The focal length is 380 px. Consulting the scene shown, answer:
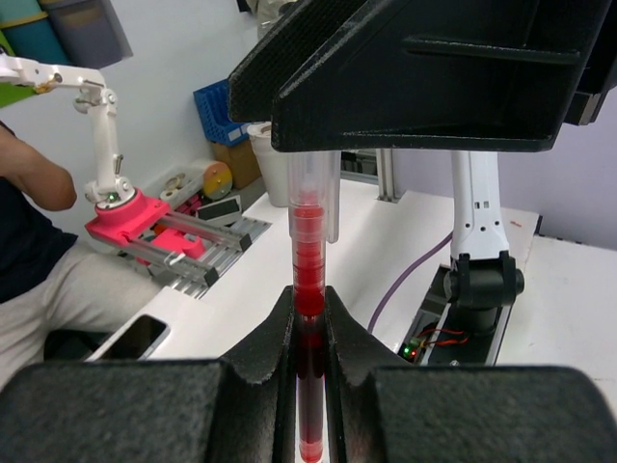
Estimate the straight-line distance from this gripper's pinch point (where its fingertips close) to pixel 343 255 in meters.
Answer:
0.59

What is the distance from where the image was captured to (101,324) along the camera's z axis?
924 millimetres

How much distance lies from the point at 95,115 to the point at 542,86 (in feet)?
2.67

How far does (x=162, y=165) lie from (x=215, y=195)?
364 mm

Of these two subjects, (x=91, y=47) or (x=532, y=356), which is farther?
(x=91, y=47)

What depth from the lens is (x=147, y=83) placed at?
212.5cm

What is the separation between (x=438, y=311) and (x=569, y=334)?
7.18 inches

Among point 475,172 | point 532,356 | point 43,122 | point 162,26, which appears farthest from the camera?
point 162,26

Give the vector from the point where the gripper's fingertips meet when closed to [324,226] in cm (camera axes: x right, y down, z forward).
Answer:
(0.4, -2.1, -4.2)

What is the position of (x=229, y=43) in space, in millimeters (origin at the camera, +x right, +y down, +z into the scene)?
(-571, -1282, 2495)

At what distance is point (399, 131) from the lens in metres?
0.10

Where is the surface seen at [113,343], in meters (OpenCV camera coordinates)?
(-0.362, 0.190, 0.671)

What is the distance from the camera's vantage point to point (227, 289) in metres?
0.73

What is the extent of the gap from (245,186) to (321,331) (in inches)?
101.66

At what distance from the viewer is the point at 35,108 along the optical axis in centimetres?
168.0

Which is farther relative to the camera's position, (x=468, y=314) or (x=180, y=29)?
(x=180, y=29)

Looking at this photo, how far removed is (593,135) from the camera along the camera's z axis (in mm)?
589

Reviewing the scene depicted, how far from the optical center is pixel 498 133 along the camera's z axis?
4.34 inches

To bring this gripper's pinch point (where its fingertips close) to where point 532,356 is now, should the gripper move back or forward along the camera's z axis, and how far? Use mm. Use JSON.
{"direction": "forward", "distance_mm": 374}

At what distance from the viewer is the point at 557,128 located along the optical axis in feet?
0.35

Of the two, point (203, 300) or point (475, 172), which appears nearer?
point (475, 172)

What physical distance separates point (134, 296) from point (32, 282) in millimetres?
277

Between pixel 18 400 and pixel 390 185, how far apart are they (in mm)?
836

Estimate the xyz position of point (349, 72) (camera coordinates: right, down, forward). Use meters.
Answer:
(0.008, -0.038, 0.087)

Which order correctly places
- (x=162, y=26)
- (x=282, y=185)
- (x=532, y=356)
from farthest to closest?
(x=162, y=26), (x=282, y=185), (x=532, y=356)

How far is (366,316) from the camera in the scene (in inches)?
24.33

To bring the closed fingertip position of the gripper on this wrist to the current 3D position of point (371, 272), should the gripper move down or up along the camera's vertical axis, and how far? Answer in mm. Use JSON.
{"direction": "down", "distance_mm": 46}
